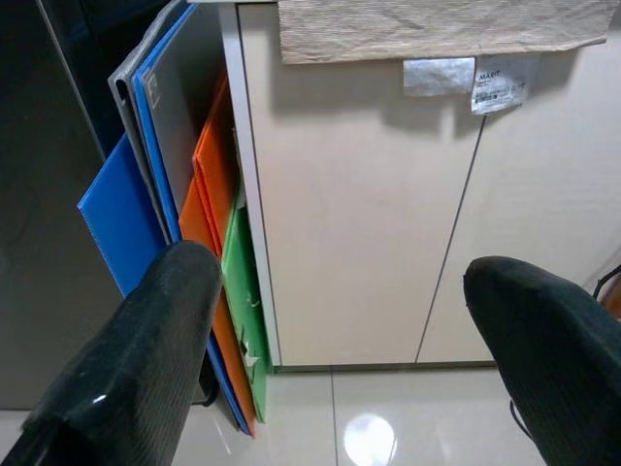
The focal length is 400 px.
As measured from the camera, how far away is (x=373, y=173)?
1.660ft

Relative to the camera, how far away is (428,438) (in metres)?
0.776

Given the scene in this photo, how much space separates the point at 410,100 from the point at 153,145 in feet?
0.907

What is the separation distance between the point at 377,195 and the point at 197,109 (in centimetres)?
25.5

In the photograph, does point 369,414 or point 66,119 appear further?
point 369,414

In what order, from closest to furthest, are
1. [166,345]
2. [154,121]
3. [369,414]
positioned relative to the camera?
[166,345] < [154,121] < [369,414]

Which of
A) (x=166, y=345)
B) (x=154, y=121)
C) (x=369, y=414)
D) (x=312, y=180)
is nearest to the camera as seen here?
(x=166, y=345)

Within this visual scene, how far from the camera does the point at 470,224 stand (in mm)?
570

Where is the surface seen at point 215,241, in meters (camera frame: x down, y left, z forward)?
(0.006, 0.135, 0.520)

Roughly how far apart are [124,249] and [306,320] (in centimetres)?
38.5

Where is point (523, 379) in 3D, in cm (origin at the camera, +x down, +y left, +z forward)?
(2.8, -4.0, 7.8)

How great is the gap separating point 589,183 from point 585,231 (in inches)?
3.52

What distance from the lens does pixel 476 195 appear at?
0.536 meters

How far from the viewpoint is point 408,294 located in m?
0.665

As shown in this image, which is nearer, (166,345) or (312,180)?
(166,345)

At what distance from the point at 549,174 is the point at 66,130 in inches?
22.83

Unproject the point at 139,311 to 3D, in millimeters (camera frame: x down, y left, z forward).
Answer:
(13, 31, 68)

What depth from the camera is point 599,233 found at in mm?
591

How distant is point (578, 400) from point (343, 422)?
81.2cm

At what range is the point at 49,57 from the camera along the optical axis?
0.377m

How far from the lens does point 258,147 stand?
0.475 meters

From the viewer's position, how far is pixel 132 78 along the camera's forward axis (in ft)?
1.107

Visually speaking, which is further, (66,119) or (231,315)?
(231,315)
